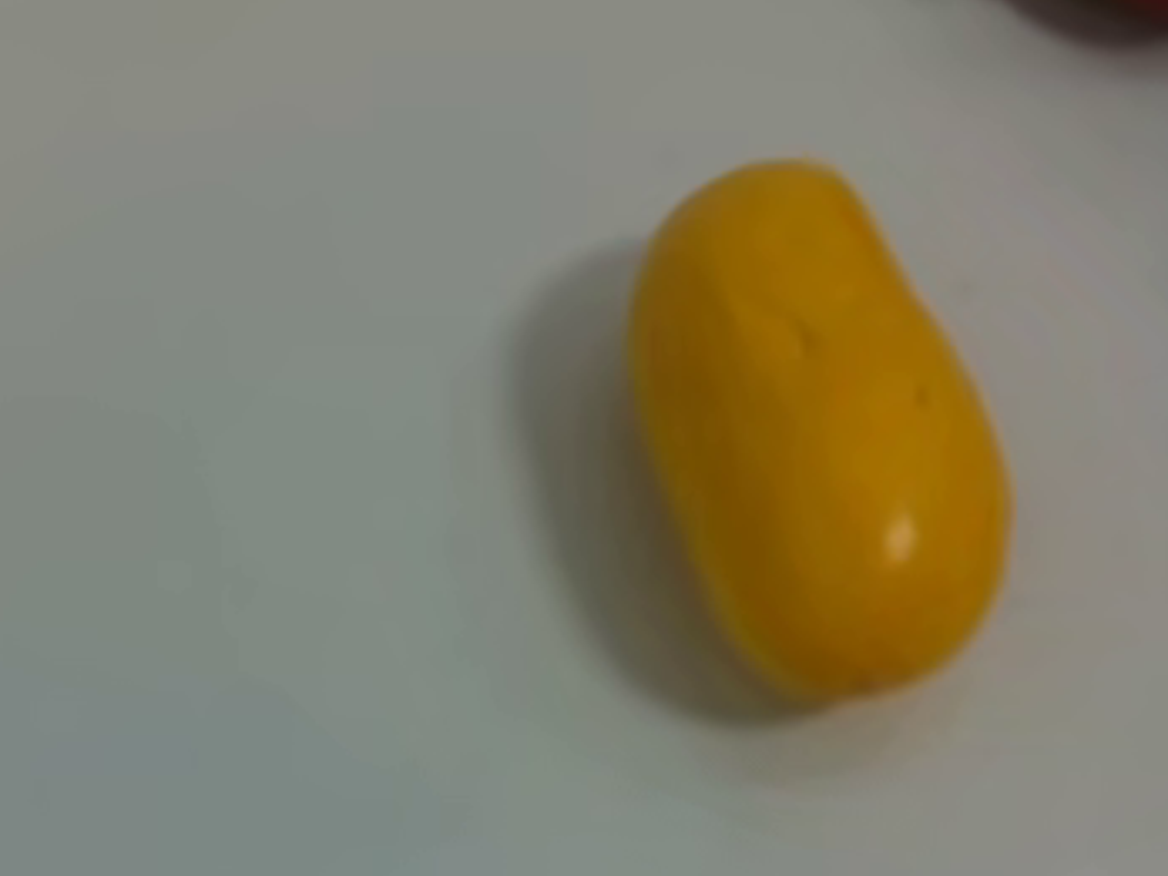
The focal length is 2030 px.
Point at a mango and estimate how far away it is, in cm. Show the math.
Pixel: (817, 427)
Endpoints: (715, 182), (915, 680)
Size in pixels = sqrt((915 - 715)^2 + (680 - 182)^2) = 537 px
Actual size: about 10.3 cm
Distance = focal length * actual size / size in pixels = 2030 * 10.3 / 537 = 38.9 cm
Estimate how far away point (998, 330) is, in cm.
44.5
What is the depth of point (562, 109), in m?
0.470
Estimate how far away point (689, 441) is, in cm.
37.5
